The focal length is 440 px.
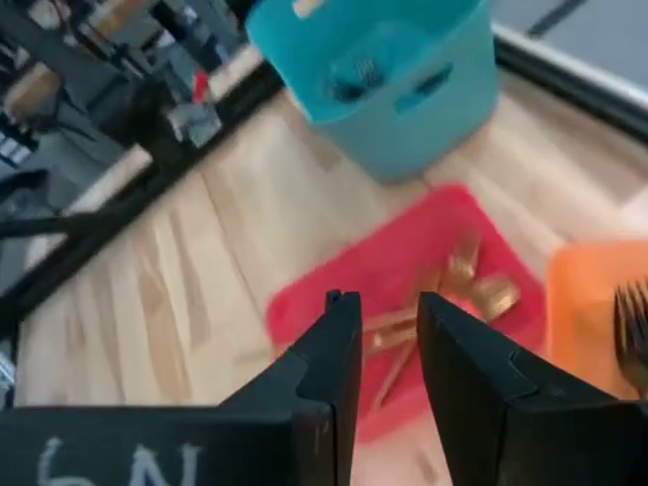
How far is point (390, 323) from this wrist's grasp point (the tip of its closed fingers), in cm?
25.9

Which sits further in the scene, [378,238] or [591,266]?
[378,238]

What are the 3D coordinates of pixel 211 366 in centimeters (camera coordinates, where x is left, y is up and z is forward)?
(11.3, -12.5, 45.5)

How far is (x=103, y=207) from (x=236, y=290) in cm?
30.6

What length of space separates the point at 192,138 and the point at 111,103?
0.411ft

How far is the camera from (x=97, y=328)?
23.41 inches

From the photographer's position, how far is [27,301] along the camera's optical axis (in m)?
0.704

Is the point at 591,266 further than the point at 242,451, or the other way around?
the point at 591,266

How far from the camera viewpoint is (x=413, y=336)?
34.5 cm

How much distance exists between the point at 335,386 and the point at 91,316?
64.5 centimetres

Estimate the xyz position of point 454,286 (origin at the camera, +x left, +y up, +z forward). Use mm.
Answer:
(-105, -35, 345)

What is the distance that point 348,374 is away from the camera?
69 mm

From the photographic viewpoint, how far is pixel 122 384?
51.6 centimetres

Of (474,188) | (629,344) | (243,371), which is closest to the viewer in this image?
(629,344)

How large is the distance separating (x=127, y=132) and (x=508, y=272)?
501mm

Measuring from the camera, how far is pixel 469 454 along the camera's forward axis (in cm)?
7.6

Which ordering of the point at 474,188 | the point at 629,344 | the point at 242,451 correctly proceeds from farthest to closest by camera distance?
the point at 474,188 > the point at 629,344 > the point at 242,451

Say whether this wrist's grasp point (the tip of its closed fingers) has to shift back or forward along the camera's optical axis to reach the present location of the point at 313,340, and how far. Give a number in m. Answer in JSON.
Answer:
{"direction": "back", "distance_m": 0.030}

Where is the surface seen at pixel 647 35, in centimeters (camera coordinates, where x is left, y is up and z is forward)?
(-102.6, 65.8, 129.8)

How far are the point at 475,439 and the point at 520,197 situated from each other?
322mm

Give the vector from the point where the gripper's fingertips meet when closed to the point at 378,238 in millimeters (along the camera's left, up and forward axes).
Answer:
(-25, 21, 237)

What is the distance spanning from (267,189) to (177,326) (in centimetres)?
18.9

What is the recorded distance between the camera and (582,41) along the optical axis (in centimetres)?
142.1

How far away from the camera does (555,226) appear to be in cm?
32.8

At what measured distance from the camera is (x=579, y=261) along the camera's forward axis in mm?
270

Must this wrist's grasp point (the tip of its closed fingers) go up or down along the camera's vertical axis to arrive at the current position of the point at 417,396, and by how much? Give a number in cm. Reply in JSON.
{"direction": "down", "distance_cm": 9.7}
